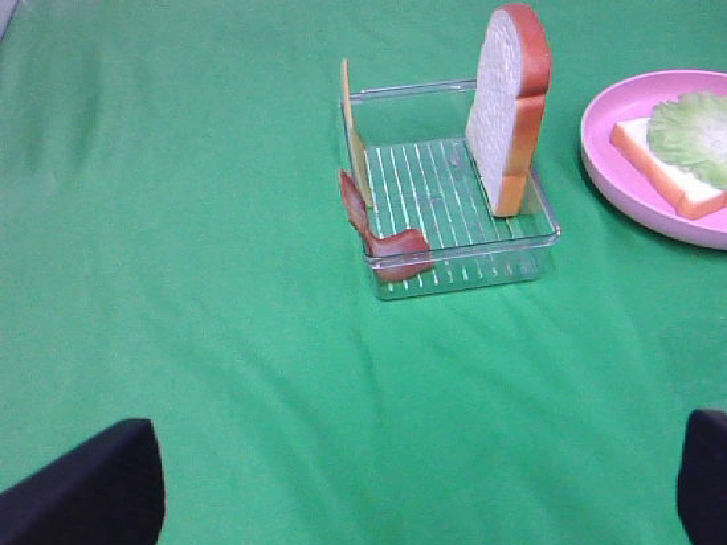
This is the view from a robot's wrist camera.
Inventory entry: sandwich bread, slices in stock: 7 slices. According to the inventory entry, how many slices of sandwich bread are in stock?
7 slices
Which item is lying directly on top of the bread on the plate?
A lettuce leaf
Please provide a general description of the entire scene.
A transparent container holding several food items, including a slice of bread, stands on a green cloth. To its right, a pink plate holds another slice of bread topped with a green leaf. Two dark, rounded shapes, apparently the gripper's fingers, are visible at the lower corners.
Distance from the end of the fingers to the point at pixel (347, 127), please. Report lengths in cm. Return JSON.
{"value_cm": 41}
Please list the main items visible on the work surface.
Clear bin, bread slices, lettuce, plate, reddish-brown item, thin tan slice
